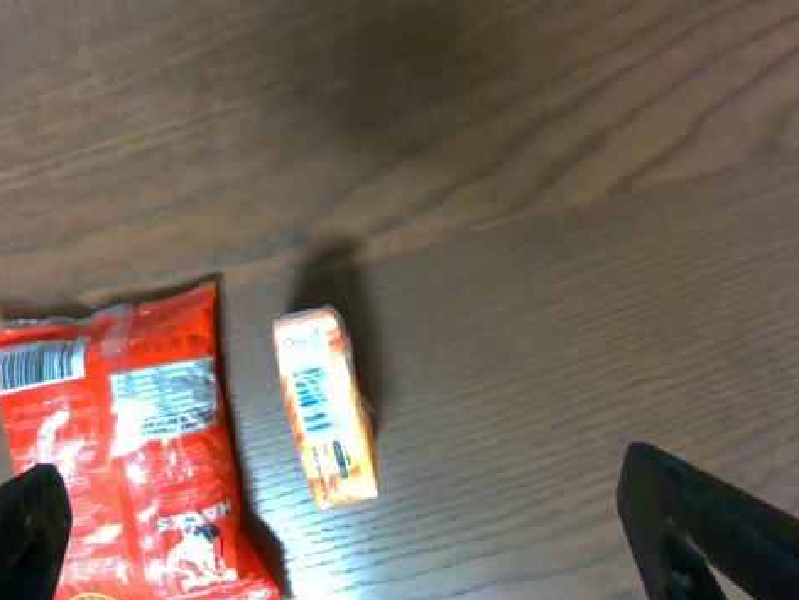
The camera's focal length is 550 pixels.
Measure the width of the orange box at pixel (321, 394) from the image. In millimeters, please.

roughly 28 millimeters

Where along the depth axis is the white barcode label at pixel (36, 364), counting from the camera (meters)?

roughly 0.235 meters

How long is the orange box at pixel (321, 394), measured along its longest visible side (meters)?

roughly 0.076 meters

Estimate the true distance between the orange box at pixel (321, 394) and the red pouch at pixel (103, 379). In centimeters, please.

roughly 9.6 centimeters

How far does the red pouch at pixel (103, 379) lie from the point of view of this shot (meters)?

roughly 0.232 meters

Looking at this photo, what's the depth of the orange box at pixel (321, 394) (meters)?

roughly 0.208 meters

